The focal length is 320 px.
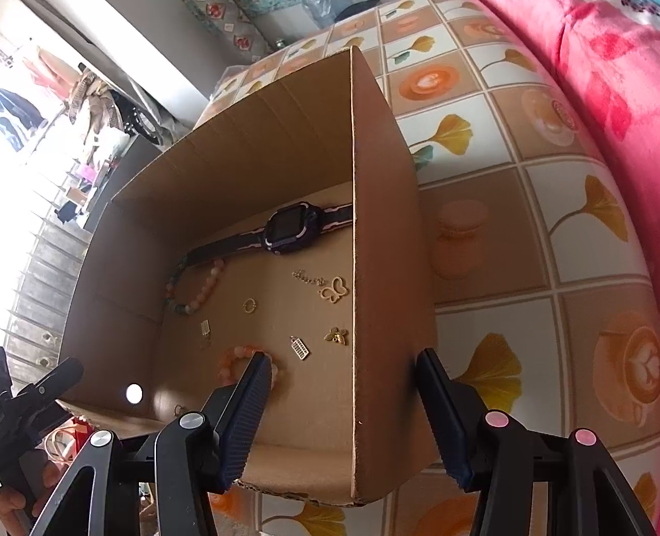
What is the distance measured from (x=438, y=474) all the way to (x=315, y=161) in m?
0.235

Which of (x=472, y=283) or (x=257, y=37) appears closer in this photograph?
(x=472, y=283)

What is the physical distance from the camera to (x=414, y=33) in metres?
0.335

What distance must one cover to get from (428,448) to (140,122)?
2.191 meters

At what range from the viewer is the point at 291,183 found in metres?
0.266

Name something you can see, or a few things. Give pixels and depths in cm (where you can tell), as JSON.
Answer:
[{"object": "butterfly charm", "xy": [334, 289], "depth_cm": 22.2}, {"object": "pink blanket", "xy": [645, 112]}]

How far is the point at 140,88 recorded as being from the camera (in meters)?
1.413

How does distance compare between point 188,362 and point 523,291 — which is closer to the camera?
point 523,291

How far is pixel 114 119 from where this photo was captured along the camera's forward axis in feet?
4.701

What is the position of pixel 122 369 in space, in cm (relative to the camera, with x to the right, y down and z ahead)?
(-21.5, 10.2, 26.3)

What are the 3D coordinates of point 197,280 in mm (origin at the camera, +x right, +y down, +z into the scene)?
(-138, 12, 310)

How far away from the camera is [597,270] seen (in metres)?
0.134

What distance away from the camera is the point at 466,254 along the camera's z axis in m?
0.185

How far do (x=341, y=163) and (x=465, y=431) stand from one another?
21.7 centimetres

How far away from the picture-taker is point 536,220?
0.543ft

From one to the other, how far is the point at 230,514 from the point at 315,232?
23.7 cm

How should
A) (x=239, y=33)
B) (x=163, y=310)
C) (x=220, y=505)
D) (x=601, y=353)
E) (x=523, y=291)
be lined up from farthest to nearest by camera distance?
(x=239, y=33), (x=163, y=310), (x=220, y=505), (x=523, y=291), (x=601, y=353)

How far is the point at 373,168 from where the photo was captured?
0.130 meters
